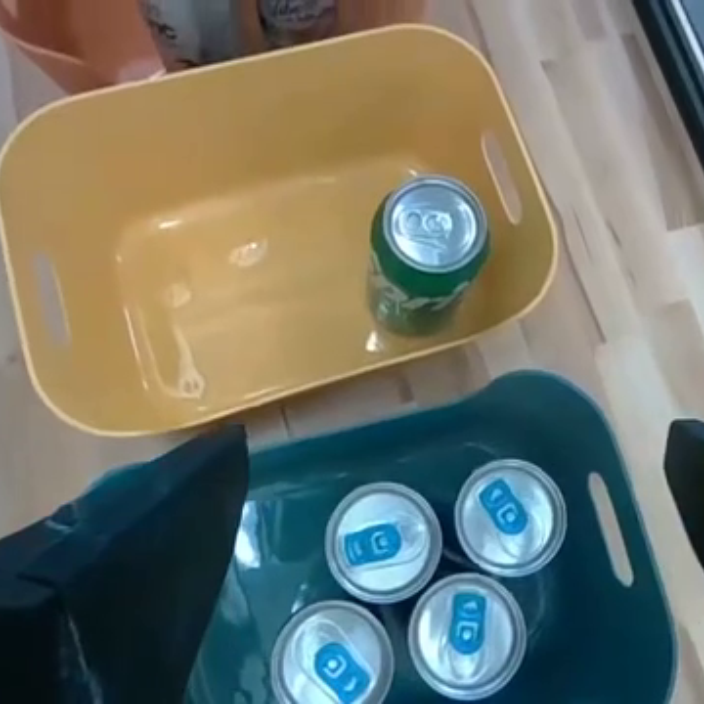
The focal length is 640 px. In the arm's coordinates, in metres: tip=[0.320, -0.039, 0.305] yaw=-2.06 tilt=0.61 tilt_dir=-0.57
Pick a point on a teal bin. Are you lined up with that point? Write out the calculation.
Teal bin: pixel (601, 652)
Where the gripper would land if it went straight down: (411, 487)
Error right in the image ≈ 0.110 m
Error up in the image ≈ -0.087 m
Image right, in the arm's axes = (cos(yaw), sin(yaw)) = (cos(-2.06), sin(-2.06)) = (-0.470, -0.883)
Image up, in the arm's axes = (-sin(yaw), cos(yaw)) = (0.883, -0.470)
Move = error right · image right + error up · image up = 0.110 · (-0.470, -0.883) + (-0.087) · (0.883, -0.470) = (-0.129, -0.056) m
Target = tip + move = (0.320, -0.039) + (-0.129, -0.056) = (0.191, -0.095) m
Distance to move = √((-0.129)² + (-0.056)²) = 0.141 m
Lined up (within 0.02 m)? 0.141 ≥ 0.02, so no
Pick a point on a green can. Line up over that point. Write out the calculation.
Green can: pixel (431, 237)
Where the gripper would land if it went straight down: (411, 487)
Error right in the image ≈ 0.010 m
Error up in the image ≈ 0.126 m
Image right, in the arm's axes = (cos(yaw), sin(yaw)) = (cos(-2.06), sin(-2.06)) = (-0.470, -0.883)
Image up, in the arm's axes = (-sin(yaw), cos(yaw)) = (0.883, -0.470)
Move = error right · image right + error up · image up = 0.010 · (-0.470, -0.883) + 0.126 · (0.883, -0.470) = (0.107, -0.068) m
Target = tip + move = (0.320, -0.039) + (0.107, -0.068) = (0.427, -0.107) m
Distance to move = √(0.107² + (-0.068)²) = 0.127 m
Lined up before the move (within 0.02 m)? 0.127 ≥ 0.02, so no
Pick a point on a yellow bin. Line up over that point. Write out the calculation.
Yellow bin: pixel (192, 184)
Where the gripper would land if it went straight down: (411, 487)
Error right in the image ≈ -0.142 m
Error up in the image ≈ 0.199 m
Image right, in the arm's axes = (cos(yaw), sin(yaw)) = (cos(-2.06), sin(-2.06)) = (-0.470, -0.883)
Image up, in the arm's axes = (-sin(yaw), cos(yaw)) = (0.883, -0.470)
Move = error right · image right + error up · image up = -0.142 · (-0.470, -0.883) + 0.199 · (0.883, -0.470) = (0.242, 0.032) m
Target = tip + move = (0.320, -0.039) + (0.242, 0.032) = (0.562, -0.007) m
Distance to move = √(0.242² + 0.032²) = 0.244 m
Lined up before the move (within 0.02 m)? 0.244 ≥ 0.02, so no
